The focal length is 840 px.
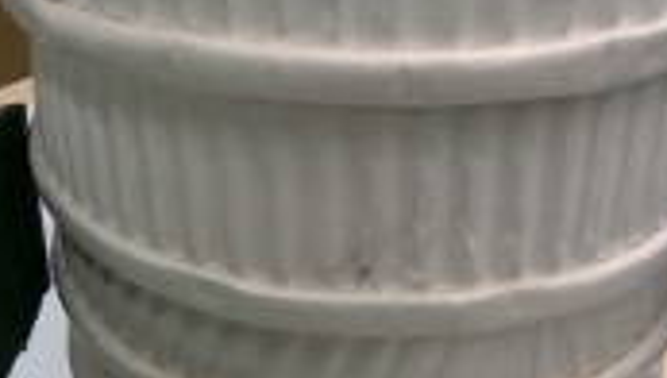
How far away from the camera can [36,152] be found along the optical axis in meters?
0.077

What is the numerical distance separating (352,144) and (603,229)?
0.022 meters

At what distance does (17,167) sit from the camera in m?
0.097

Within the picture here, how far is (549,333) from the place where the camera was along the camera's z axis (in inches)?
2.67

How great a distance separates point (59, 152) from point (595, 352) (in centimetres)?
4.9

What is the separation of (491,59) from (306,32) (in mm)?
12

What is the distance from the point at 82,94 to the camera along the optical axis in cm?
6.4

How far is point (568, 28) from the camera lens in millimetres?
55

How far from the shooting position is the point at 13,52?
2031 mm

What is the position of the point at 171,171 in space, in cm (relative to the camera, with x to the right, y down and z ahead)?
(-1.2, -0.1, 6.1)

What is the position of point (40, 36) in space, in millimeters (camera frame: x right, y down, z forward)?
(-22, -12, 63)

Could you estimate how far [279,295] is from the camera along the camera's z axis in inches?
2.42

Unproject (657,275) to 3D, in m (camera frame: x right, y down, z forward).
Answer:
(0.028, 0.007, 0.073)

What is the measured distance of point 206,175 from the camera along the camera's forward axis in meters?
0.060

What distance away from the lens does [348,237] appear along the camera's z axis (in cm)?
6.0
